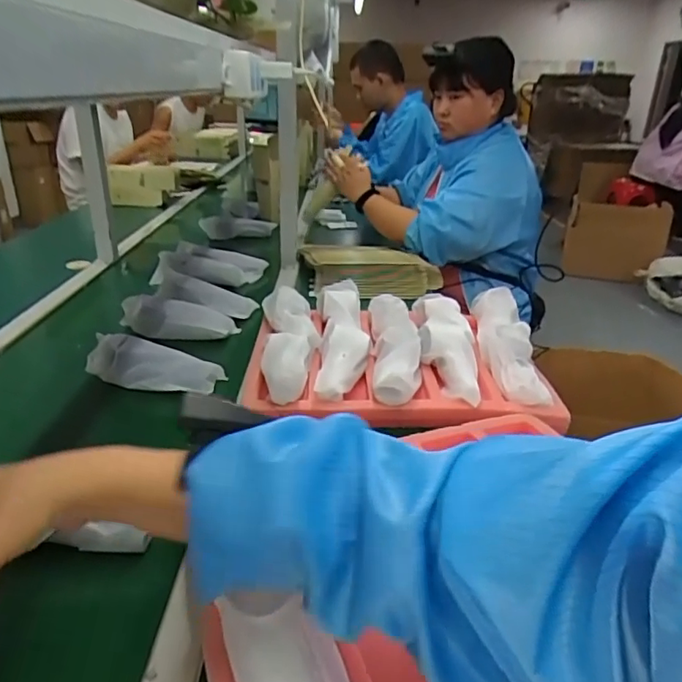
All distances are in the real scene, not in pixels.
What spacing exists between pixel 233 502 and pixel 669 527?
22.1 cm

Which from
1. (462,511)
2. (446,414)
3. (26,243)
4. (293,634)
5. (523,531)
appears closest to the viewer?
(523,531)

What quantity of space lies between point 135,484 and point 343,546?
13.2 cm

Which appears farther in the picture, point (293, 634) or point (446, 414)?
point (446, 414)

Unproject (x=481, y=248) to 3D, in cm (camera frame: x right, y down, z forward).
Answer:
(33.1, -21.9, 132.9)

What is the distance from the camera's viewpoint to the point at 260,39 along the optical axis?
81.5cm

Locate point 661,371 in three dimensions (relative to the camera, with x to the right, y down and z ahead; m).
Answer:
(0.739, 0.070, 1.294)

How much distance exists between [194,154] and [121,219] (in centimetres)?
97.7

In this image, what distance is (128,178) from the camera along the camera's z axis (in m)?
1.658

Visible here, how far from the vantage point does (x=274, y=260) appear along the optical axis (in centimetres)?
155.5

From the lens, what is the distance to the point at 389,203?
1.350 meters

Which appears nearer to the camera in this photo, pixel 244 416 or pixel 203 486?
pixel 203 486

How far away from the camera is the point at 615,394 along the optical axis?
50.91 inches

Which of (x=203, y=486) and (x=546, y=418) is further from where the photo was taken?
(x=546, y=418)

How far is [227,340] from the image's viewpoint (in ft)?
3.152

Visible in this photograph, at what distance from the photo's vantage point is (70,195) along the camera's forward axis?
204.6 cm

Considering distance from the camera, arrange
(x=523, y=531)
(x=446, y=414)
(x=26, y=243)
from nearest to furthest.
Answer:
(x=523, y=531) → (x=446, y=414) → (x=26, y=243)

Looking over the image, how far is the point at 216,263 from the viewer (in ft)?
3.753

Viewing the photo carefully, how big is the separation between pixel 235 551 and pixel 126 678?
37.7 cm

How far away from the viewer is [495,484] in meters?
0.292

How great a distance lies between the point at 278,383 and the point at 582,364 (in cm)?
87.6

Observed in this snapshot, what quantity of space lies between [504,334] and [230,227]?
0.872 meters

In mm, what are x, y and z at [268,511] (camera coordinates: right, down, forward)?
(-42, 99, 326)
